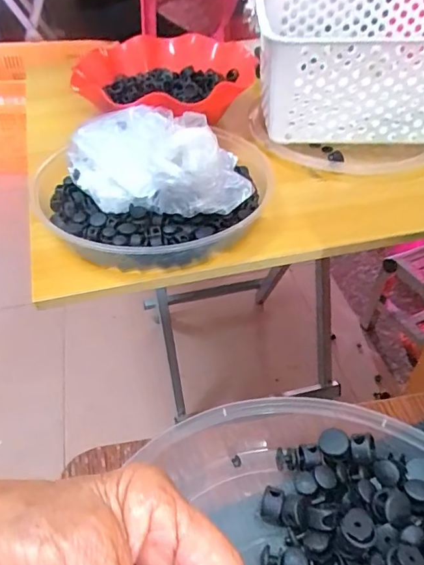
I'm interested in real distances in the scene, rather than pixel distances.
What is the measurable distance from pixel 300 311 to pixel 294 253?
2.392ft

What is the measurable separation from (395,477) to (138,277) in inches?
10.28

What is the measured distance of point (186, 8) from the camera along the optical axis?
171.3cm

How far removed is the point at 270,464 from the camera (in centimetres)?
27.2

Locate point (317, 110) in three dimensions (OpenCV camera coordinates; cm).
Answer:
(11.3, -18.4, 53.5)

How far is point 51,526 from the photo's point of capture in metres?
0.145

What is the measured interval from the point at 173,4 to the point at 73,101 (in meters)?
1.226

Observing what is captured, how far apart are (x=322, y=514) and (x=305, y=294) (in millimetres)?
914

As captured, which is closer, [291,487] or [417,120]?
[291,487]

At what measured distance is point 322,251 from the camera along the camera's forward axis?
44.5cm

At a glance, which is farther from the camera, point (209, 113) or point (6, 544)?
point (209, 113)

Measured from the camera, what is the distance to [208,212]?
0.436 metres

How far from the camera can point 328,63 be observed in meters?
0.487

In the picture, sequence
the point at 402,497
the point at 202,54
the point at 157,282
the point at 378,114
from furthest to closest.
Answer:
1. the point at 202,54
2. the point at 378,114
3. the point at 157,282
4. the point at 402,497

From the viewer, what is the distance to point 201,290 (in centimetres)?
109.4

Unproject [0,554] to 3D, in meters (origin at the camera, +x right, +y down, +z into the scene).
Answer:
(-0.071, 0.092, 0.141)

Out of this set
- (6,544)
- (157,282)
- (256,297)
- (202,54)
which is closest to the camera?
(6,544)

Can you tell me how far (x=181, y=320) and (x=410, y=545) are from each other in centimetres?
95.4

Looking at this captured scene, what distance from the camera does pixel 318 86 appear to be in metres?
0.511

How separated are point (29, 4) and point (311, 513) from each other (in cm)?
246.6

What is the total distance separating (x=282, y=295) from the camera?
1129 mm

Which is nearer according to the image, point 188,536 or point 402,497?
point 188,536

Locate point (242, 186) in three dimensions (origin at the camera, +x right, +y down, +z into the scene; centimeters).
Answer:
(2.6, -8.5, 43.0)
